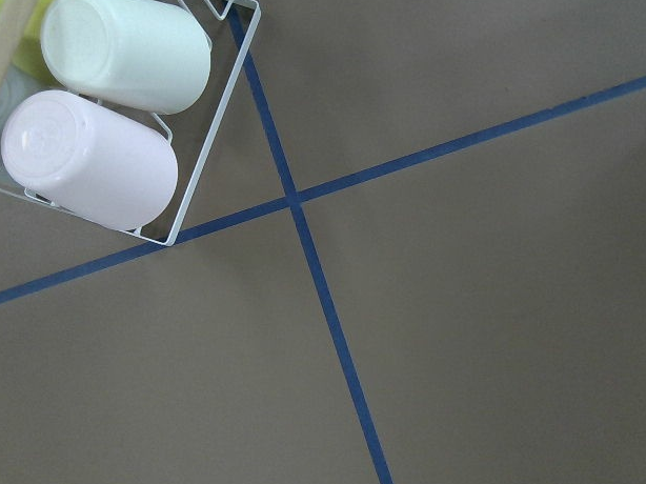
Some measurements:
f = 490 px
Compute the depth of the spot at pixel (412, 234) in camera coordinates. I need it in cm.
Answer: Approximately 41.2 cm.
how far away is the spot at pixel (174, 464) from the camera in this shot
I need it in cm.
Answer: The camera is 40.1 cm from the spot at pixel (174, 464).
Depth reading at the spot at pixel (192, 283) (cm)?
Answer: 41.6 cm or so.
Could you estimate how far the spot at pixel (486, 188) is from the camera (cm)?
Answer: 41.3 cm, roughly.
